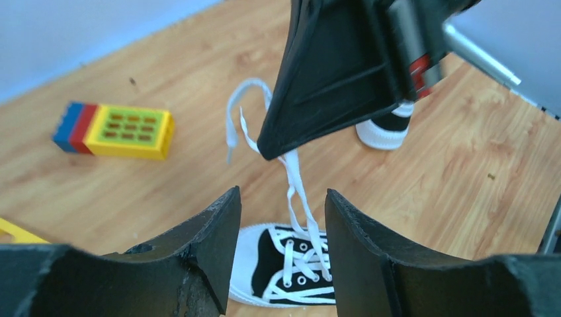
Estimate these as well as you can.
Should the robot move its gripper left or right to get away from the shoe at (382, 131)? left
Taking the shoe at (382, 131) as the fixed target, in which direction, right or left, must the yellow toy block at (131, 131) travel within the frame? right
